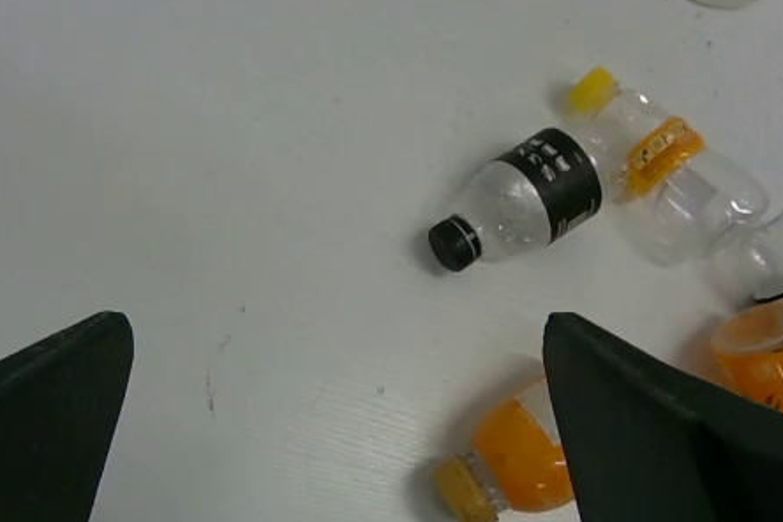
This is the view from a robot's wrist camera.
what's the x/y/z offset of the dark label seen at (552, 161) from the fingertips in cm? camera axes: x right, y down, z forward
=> [11.8, -7.0, 25.7]
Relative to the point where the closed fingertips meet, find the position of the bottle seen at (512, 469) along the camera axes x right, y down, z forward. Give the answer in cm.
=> [8.2, 9.4, 19.8]
